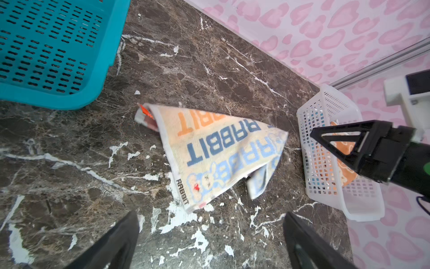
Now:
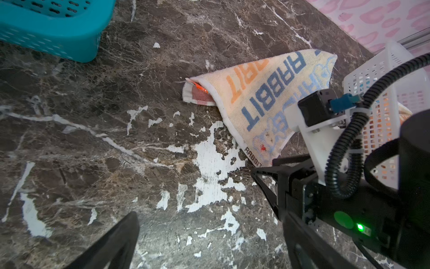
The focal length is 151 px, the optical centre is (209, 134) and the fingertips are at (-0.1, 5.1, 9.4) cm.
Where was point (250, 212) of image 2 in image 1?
[219, 230]
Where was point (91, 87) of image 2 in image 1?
[79, 129]
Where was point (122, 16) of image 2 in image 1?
[109, 72]
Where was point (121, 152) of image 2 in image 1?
[102, 182]
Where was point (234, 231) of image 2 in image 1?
[203, 249]
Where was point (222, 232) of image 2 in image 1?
[193, 251]
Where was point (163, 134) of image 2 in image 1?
[140, 165]
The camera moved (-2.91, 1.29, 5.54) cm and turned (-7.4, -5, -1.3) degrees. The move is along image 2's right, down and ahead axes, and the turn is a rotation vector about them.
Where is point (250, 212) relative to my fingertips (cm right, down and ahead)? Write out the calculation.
Match in image 1: (219, 230)
Lens distortion: small
Without the rotation = (219, 230) rotated by (7.4, 5, 1.3) degrees = (229, 206)
Disparity in x = 229 − 250 = -21 px
Pixels from centre = 229 − 209 = 20 px
Depth = (focal length × move right − pixels from centre × move ahead) / disparity = (151 × (-2.91) − 20 × 5.54) / (-21) = (-439.41 − 110.8) / (-21) = -550.21 / (-21) = 26.2 cm
Right of the camera ≈ 7.2 cm
Down from the camera ≈ 12.7 cm
From the fingertips = (right, down, depth) − fingertips = (7.2, 12.7, 26.2) − (-0.1, 5.1, 9.4) = (7.3, 7.6, 16.8) cm
Would the fingertips close on that exact spot? no
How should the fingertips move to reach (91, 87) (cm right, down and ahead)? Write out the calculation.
Match in image 1: (79, 129)
Lens distortion: small, but non-square pixels can throw off triangulation
Depth ≈ 18.9 cm
Right of the camera ≈ -14.8 cm
Down from the camera ≈ -5.5 cm
From the fingertips = (right, down, depth) − fingertips = (-14.8, -5.5, 18.9) − (-0.1, 5.1, 9.4) = (-14.7, -10.6, 9.5) cm
Would the fingertips close on that exact spot? no
